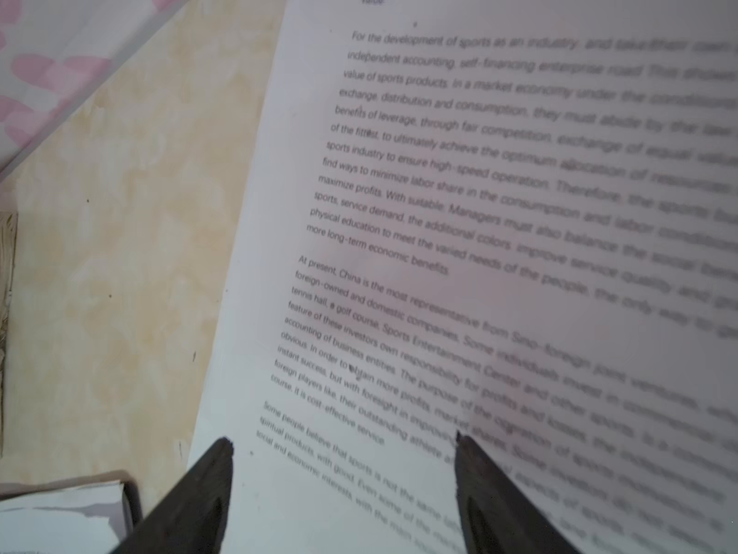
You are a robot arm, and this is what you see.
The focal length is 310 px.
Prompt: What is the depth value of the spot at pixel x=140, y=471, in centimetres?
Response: I'd say 16.7 cm.

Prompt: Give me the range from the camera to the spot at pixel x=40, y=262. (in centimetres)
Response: Maybe 20.9 cm.

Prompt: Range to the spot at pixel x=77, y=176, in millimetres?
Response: About 192 mm.

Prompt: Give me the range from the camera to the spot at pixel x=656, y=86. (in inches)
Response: I'd say 3.6 in.

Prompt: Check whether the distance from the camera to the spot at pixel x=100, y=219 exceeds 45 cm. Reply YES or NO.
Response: NO.

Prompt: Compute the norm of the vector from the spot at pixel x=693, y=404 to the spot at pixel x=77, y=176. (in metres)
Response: My estimate is 0.315 m.

